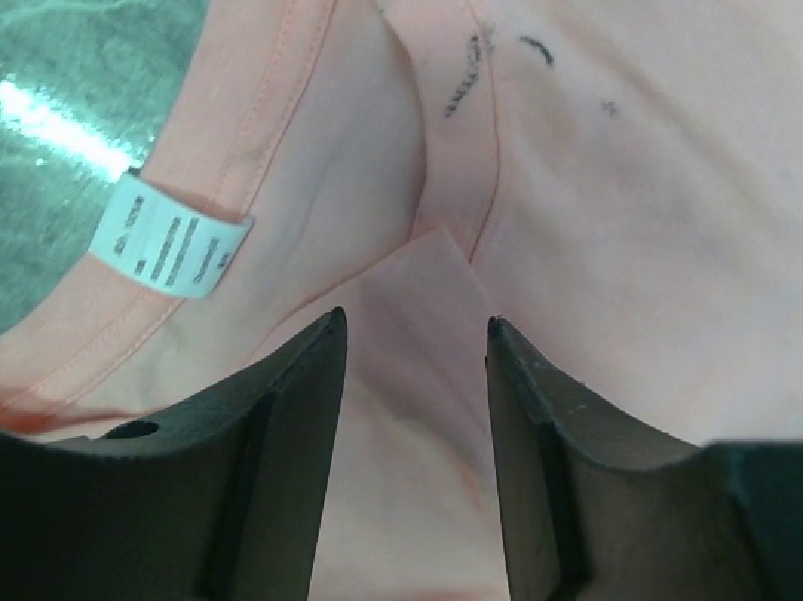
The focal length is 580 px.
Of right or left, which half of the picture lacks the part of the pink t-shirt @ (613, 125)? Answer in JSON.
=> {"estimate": "left"}
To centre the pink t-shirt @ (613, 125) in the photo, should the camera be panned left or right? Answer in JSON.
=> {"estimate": "right"}
